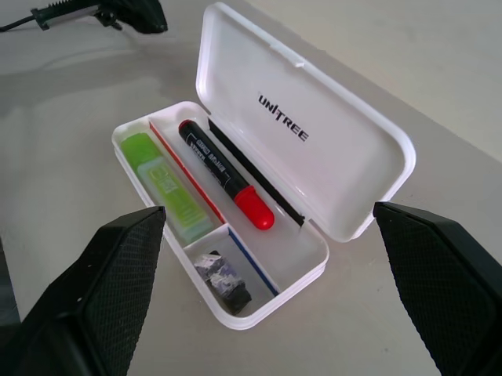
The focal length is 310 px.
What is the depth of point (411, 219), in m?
0.081
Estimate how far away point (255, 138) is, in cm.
26.4
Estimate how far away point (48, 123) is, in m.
0.309
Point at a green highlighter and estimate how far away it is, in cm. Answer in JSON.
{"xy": [190, 222], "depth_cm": 23.5}
